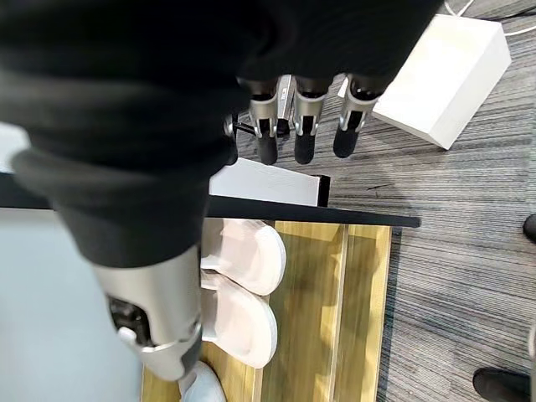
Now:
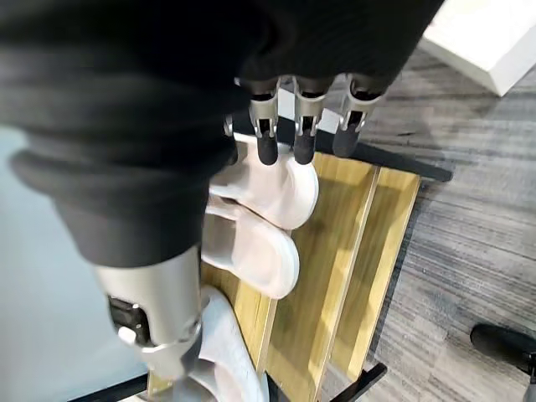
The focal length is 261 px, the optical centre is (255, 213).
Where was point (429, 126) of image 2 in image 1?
[392, 179]
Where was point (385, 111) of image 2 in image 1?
[353, 170]
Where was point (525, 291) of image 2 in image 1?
[513, 329]
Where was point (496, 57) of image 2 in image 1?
[432, 122]
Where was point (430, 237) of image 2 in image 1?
[414, 282]
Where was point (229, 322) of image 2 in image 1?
[216, 397]
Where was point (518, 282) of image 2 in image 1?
[504, 320]
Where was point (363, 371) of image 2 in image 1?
out of view
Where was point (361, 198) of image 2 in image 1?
[336, 253]
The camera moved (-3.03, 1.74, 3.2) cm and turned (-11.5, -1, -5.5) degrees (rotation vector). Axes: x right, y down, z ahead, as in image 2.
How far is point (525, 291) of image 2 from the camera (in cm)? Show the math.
Same point in image 1: (513, 329)
Lens distortion: small
Without the rotation = (513, 329) rotated by (11.5, 1, 5.5) degrees = (493, 294)
Parallax in x = 493 - 525 = -32 px
Pixels from centre = 493 - 255 = 238 px
Depth = (focal length * move right - pixels from centre * move ahead) / parallax = (261 * (-3.03) - 238 * 3.2) / (-32) = (-790.83 - 761.6) / (-32) = -1552.43 / (-32) = 48.5 cm
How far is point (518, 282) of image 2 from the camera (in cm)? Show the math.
Same point in image 1: (504, 320)
Lens distortion: small
Without the rotation = (504, 320) rotated by (11.5, 1, 5.5) degrees = (487, 286)
Parallax in x = 487 - 518 = -31 px
Pixels from centre = 487 - 255 = 232 px
Depth = (focal length * move right - pixels from centre * move ahead) / parallax = (261 * (-3.03) - 232 * 3.2) / (-31) = (-790.83 - 742.4) / (-31) = -1533.23 / (-31) = 49.5 cm
